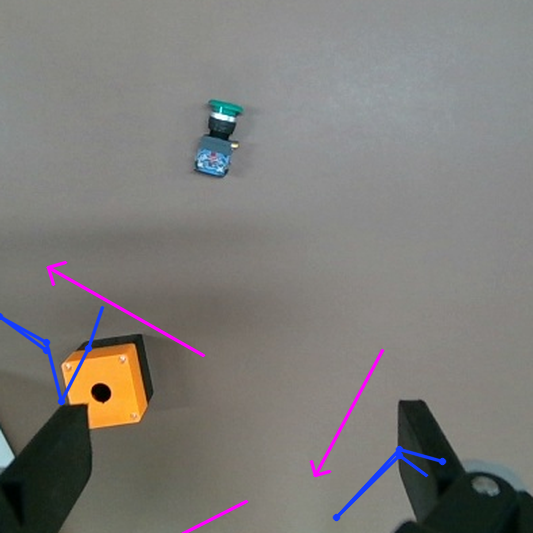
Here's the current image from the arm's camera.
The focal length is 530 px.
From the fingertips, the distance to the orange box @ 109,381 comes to 44.4 centimeters.
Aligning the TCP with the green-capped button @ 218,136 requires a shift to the left.
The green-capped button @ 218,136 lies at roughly 56.3 centimeters from the camera.
